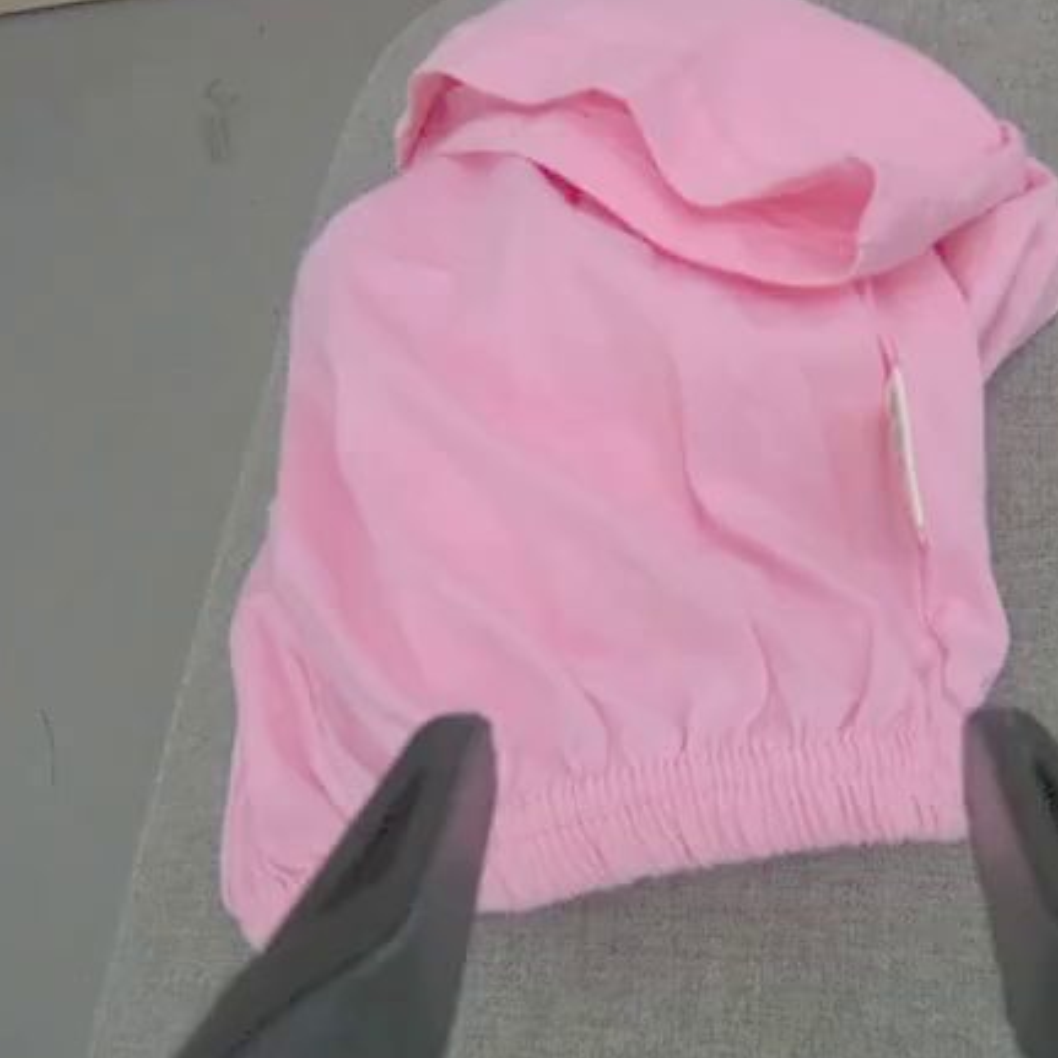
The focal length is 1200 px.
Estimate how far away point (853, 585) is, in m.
0.195
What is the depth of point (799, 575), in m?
0.195
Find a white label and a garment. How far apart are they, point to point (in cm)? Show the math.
White label: at (904, 447), depth ≈ 19.6 cm
Garment: at (610, 487), depth ≈ 20.0 cm
Offset in the image plane ≈ 4.9 cm
Depth offset = 20.0 − 19.6 = 0.4 cm
Total distance = √(offset in the image plane² + depth offset²) = √(4.9² + 0.4²) = 4.9 cm
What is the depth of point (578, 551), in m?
0.197
